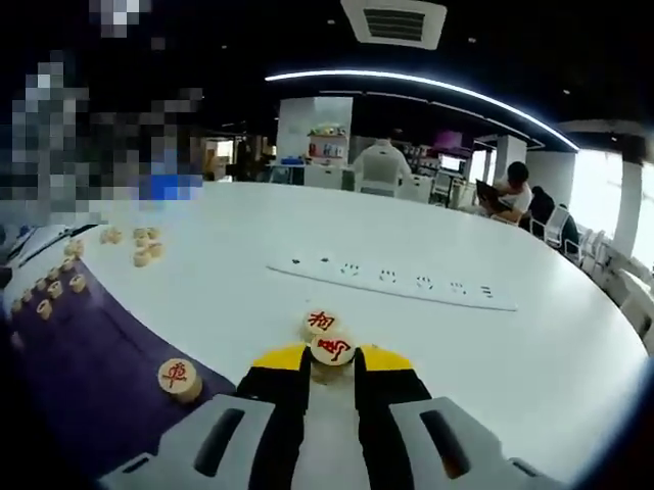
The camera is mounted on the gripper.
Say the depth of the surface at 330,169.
Looks like 277.8 centimetres.
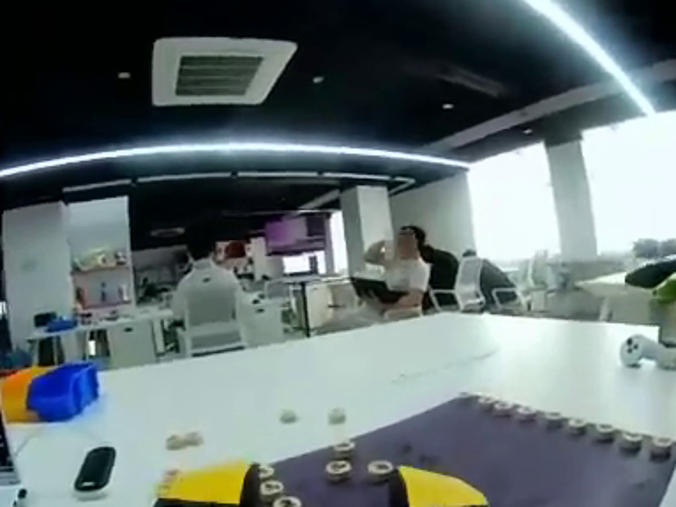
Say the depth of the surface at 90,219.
Looks like 347.5 centimetres.
